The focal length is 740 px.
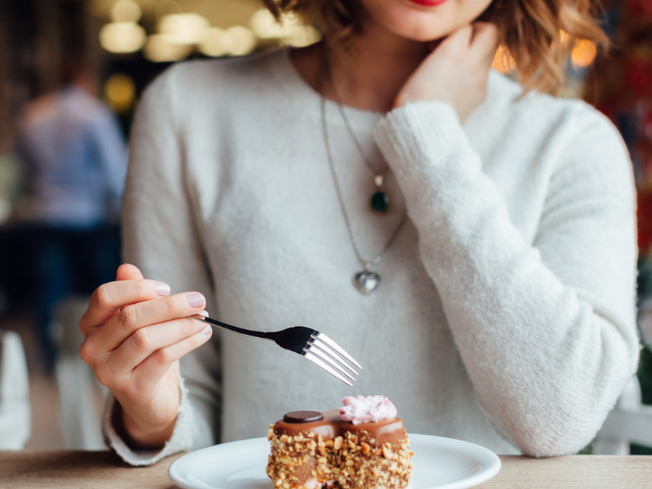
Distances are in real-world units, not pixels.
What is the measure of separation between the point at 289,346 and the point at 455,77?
1.53ft

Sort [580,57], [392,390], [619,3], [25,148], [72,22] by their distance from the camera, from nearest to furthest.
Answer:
[392,390], [580,57], [619,3], [25,148], [72,22]

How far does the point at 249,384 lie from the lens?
0.94 metres

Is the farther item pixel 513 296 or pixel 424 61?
pixel 424 61

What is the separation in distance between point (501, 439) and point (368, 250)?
297 mm

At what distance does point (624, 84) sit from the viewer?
2.06 metres

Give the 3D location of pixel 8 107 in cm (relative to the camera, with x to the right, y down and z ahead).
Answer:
(-288, -125, 671)

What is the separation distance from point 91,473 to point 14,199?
5076mm

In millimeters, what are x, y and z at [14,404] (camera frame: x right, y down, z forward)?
(-451, 231, 1071)

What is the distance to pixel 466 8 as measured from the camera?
0.90 metres

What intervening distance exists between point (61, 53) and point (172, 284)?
7.02m

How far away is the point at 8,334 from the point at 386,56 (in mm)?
698

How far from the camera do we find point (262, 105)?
3.36 ft

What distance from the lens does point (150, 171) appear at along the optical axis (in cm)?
99

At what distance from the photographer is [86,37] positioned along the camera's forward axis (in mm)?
7648

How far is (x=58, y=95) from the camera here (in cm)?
408

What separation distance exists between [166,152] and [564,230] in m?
0.52

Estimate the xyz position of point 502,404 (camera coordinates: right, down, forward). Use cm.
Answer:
(19, 17, 79)

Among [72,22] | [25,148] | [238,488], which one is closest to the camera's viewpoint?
[238,488]

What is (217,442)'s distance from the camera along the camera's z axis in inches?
39.9

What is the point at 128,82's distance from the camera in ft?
29.4

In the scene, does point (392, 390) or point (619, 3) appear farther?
point (619, 3)
